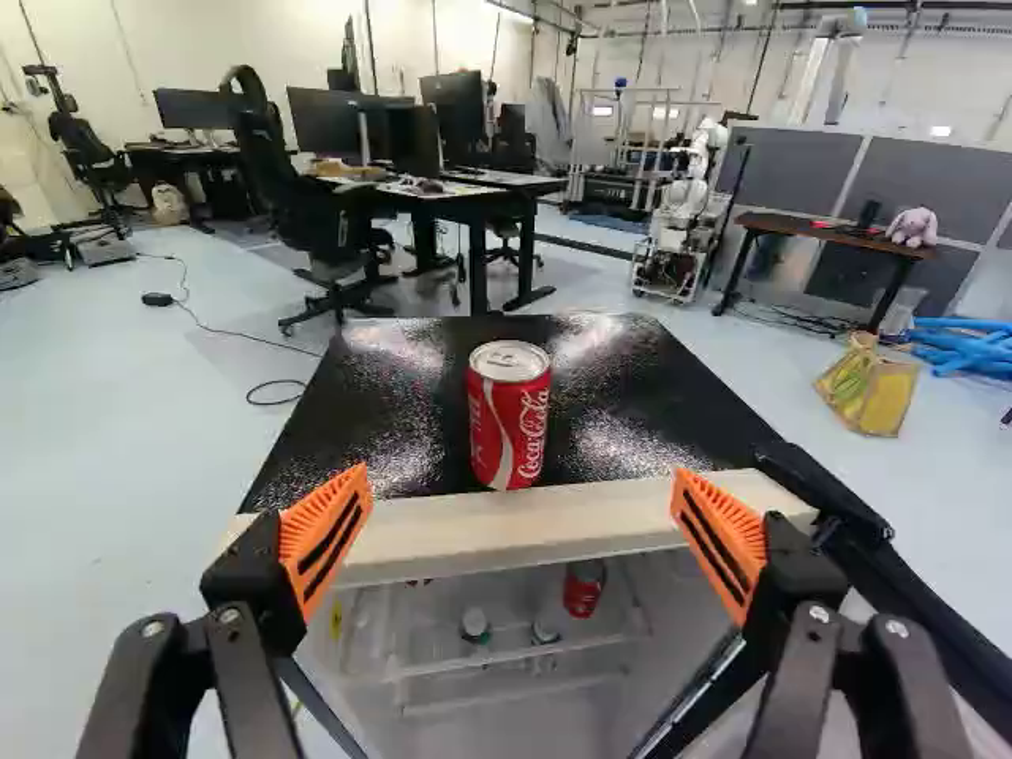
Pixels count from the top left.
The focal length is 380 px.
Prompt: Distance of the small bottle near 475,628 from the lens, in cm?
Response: 60 centimetres.

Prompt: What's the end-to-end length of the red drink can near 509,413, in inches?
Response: 4 inches.

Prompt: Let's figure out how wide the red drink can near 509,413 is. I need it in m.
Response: 0.06 metres.

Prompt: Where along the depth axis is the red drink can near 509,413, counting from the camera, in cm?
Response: 25 centimetres.

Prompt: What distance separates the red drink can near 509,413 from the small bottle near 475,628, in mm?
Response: 508 millimetres.

